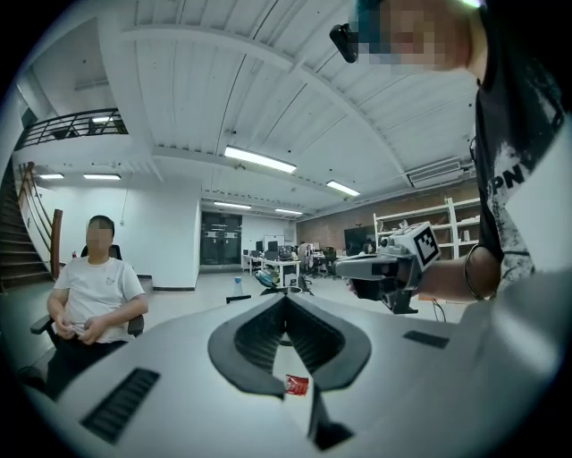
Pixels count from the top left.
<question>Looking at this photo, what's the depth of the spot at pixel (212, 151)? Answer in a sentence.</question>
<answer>The spot at pixel (212, 151) lies at roughly 2.16 m from the camera.</answer>
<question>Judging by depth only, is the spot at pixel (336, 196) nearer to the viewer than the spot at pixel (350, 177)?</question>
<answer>no</answer>
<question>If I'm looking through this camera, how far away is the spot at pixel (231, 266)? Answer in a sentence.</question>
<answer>From where the picture was taken, the spot at pixel (231, 266) is about 4.98 m away.</answer>
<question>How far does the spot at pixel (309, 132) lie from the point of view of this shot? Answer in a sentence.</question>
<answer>The distance between the lens and the spot at pixel (309, 132) is 1.88 m.</answer>
